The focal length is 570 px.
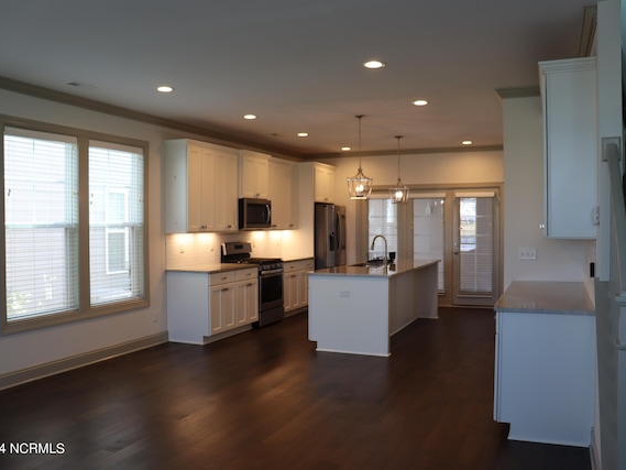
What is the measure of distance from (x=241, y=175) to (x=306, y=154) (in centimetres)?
268

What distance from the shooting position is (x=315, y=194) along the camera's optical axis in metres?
9.34

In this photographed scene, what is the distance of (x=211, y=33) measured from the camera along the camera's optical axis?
12.5 ft

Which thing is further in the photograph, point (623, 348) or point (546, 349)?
point (546, 349)

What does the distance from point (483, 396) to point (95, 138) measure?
4.45 meters

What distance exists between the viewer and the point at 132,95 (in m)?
5.59

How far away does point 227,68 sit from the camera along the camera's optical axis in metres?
4.68

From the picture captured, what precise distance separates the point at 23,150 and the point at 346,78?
2958mm

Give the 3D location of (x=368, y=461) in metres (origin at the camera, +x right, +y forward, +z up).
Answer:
(0.32, 3.33, -1.33)

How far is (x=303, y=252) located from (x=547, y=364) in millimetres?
6072

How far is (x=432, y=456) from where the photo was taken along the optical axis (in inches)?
134

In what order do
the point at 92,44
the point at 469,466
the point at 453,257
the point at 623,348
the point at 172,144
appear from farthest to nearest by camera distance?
the point at 453,257
the point at 172,144
the point at 92,44
the point at 469,466
the point at 623,348

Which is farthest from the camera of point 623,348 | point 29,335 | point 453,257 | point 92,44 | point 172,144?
point 453,257

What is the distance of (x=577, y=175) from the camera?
3.63m

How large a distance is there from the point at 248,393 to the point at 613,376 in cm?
301

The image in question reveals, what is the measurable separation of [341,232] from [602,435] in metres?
7.05

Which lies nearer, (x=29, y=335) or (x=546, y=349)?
(x=546, y=349)

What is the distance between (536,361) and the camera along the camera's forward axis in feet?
11.9

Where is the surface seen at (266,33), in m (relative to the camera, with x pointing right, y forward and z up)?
(-0.31, 3.82, 1.35)

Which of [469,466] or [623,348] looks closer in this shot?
[623,348]

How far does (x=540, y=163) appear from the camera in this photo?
5.17 m

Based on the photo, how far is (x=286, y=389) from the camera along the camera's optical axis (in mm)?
4838

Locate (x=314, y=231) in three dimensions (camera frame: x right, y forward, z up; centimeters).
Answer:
(2, 934, 5)
